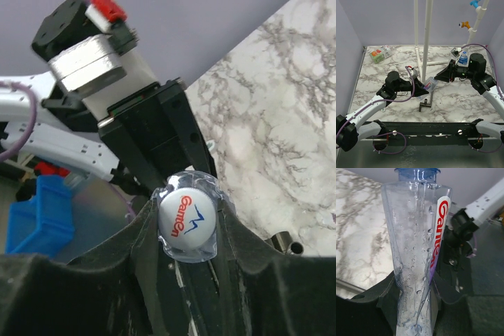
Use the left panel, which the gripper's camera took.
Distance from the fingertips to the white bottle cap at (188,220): 2 cm.
